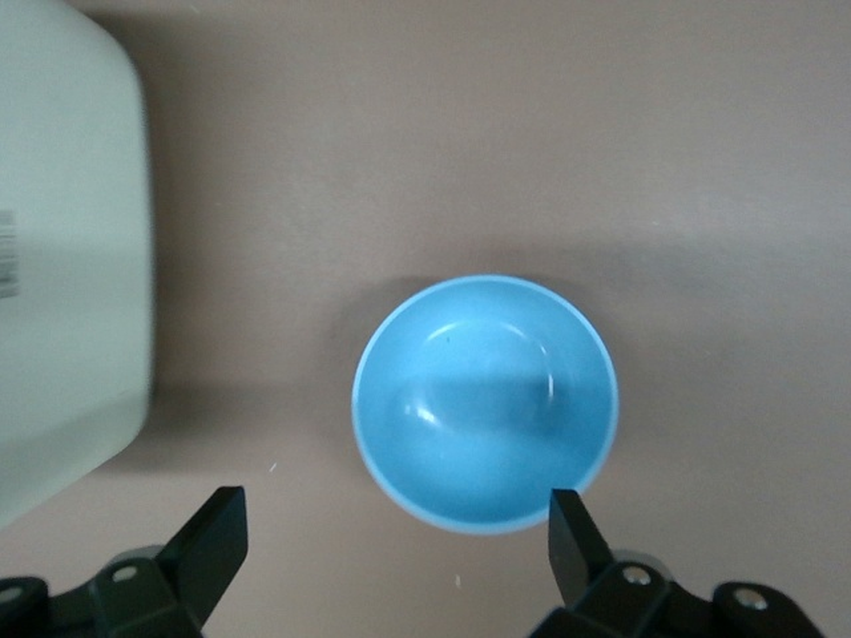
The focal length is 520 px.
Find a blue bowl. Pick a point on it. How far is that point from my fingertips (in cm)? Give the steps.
Where the fingertips would meet: at (397, 519), depth ≈ 16.4 cm
Blue bowl: at (486, 391), depth ≈ 30.7 cm
Ahead = object depth - fingertip depth = 30.7 - 16.4 = 14.3 cm
Right of the fingertips ≈ 4.4 cm
Down from the fingertips ≈ -2.3 cm
Distance = √(ahead² + right² + down²) = √(14.3² + 4.4² + (-2.3)²) = 15.1 cm
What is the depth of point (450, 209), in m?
0.305
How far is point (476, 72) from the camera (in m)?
0.294
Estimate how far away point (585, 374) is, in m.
0.282
